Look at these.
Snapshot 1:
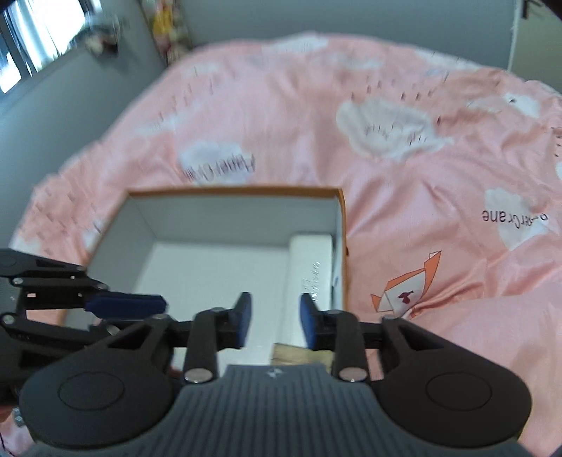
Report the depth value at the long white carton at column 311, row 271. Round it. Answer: ~32 centimetres
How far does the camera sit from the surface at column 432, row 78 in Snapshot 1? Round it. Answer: ~53 centimetres
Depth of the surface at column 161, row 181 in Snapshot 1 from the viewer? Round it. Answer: ~48 centimetres
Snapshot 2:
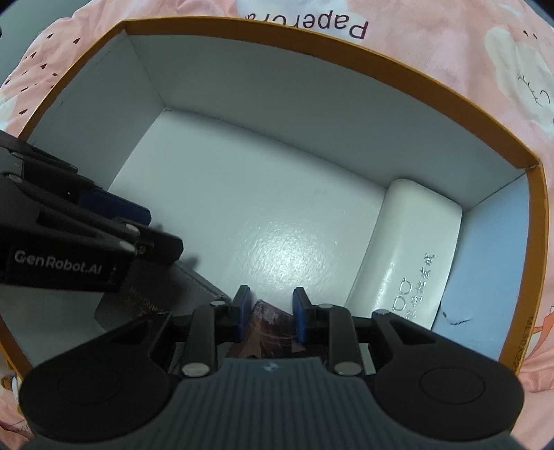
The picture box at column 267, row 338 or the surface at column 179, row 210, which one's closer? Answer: the picture box at column 267, row 338
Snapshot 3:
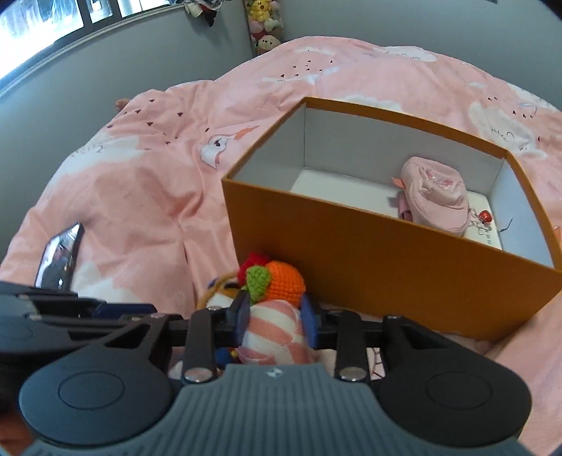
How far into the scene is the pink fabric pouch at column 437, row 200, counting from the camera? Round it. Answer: ~26 centimetres
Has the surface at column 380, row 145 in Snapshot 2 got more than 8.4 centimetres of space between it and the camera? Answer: yes
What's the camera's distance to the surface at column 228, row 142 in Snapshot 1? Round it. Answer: ~43 centimetres
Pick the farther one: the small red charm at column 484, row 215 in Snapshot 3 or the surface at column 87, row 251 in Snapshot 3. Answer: the small red charm at column 484, row 215 in Snapshot 3
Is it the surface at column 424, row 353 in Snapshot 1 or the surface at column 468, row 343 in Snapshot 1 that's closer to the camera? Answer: the surface at column 424, row 353 in Snapshot 1
